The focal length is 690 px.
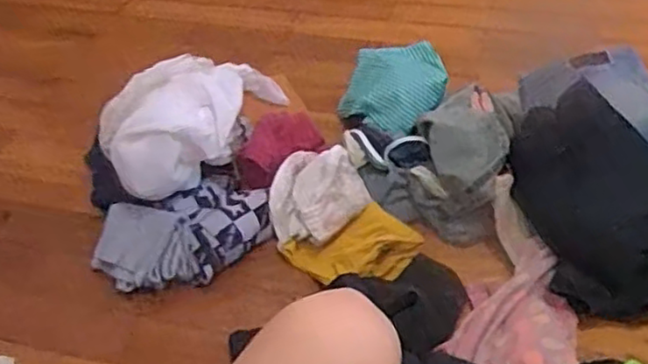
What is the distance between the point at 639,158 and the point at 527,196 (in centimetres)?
16.9

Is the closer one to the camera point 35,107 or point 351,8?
point 35,107

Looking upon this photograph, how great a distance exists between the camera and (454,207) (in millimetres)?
1090

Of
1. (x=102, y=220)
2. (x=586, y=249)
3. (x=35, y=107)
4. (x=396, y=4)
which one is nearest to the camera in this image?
(x=586, y=249)

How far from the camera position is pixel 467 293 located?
39.41 inches

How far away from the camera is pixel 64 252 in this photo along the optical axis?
1.14 m

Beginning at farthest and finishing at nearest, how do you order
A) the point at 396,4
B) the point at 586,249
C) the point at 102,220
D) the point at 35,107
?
1. the point at 396,4
2. the point at 35,107
3. the point at 102,220
4. the point at 586,249

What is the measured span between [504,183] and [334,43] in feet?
2.13

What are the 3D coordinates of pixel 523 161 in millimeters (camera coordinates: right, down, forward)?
(303, -31, 1057)

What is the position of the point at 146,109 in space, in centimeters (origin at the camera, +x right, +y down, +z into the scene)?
(-26.8, -10.9, 104.9)

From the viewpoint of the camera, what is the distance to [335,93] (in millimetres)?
1622

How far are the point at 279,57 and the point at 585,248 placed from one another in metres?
0.80

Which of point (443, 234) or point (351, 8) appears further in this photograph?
point (351, 8)

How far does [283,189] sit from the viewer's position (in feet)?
3.73

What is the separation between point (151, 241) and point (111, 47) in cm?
79.1

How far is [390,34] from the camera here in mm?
1562

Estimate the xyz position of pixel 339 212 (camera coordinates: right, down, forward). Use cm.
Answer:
(2.3, 4.6, 105.0)

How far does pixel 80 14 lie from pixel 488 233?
3.790 feet

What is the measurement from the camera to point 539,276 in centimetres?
103.3

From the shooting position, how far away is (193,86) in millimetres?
1110

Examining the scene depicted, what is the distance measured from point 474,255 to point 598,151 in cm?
24.2

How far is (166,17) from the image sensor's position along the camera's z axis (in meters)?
1.71

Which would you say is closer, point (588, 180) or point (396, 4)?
point (588, 180)
